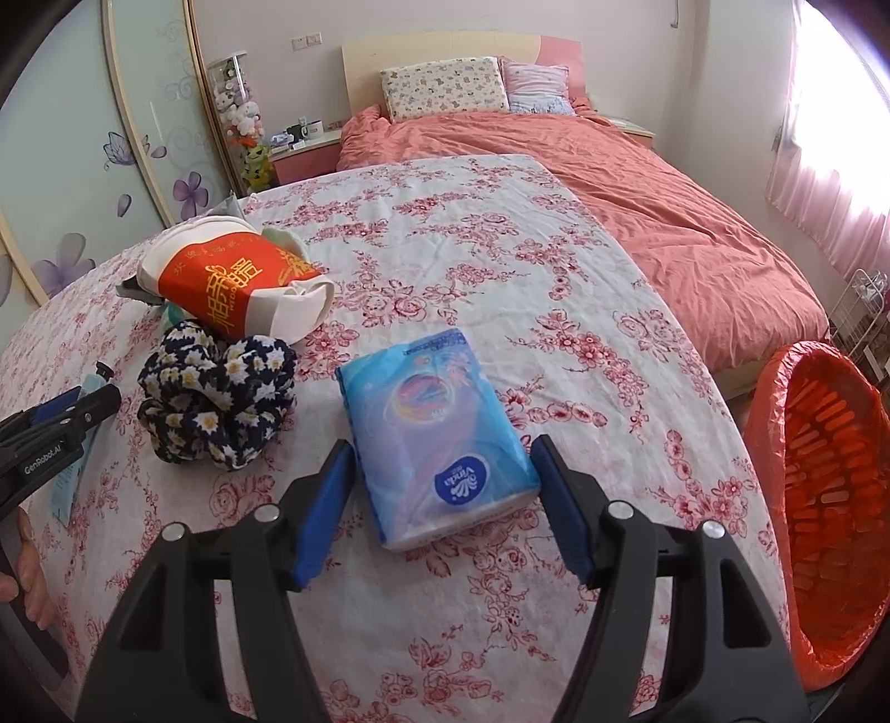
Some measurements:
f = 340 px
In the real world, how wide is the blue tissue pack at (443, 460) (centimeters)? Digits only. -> 5.1
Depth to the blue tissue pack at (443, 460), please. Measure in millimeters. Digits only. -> 104
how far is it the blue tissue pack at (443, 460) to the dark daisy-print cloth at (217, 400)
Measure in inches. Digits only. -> 3.2
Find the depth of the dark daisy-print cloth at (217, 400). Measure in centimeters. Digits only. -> 10.0
